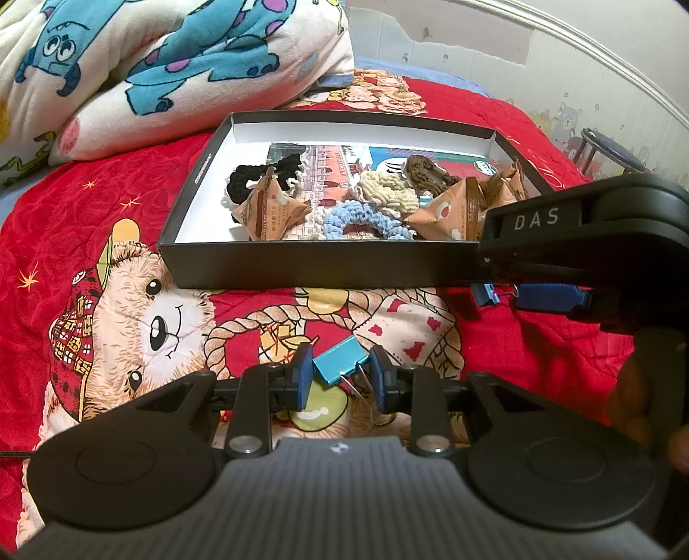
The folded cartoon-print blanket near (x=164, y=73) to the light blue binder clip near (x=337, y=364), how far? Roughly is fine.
15in

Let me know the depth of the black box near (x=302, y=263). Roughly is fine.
7in

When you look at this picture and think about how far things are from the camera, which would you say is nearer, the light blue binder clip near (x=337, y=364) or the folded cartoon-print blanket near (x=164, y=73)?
The light blue binder clip

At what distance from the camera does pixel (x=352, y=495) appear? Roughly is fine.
2in

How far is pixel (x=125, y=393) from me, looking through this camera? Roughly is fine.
6in

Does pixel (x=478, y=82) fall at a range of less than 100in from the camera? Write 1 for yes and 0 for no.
1

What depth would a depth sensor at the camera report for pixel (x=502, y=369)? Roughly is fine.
7in

